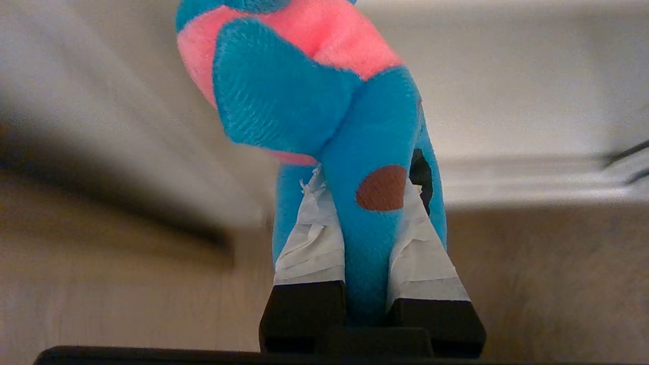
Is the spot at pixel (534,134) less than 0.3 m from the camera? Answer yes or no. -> No.
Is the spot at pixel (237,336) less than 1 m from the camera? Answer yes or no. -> Yes.
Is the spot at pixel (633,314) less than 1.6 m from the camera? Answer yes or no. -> Yes.
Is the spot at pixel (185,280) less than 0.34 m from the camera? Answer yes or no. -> No.
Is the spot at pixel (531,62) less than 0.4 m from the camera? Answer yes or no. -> No.
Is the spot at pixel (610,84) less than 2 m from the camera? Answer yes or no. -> Yes.
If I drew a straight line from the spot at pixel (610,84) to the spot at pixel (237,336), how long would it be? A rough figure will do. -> approx 1.06 m
